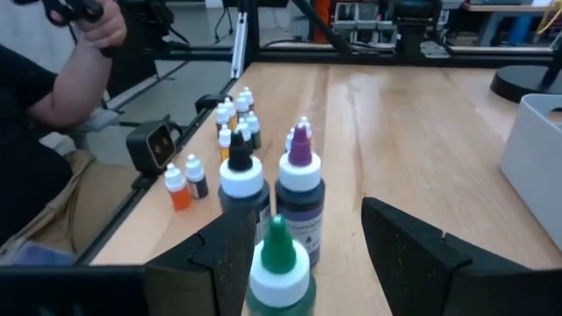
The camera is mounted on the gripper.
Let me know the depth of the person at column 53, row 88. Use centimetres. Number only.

69.3

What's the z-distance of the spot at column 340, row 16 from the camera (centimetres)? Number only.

204.9

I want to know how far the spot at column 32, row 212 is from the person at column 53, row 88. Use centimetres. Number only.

33.3

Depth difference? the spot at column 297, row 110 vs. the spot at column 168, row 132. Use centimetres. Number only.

12.4

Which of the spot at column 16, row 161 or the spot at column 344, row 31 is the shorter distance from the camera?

spot at column 16, row 161

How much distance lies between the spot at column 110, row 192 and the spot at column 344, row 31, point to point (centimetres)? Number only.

192.2

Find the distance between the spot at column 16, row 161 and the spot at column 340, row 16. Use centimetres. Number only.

205.7

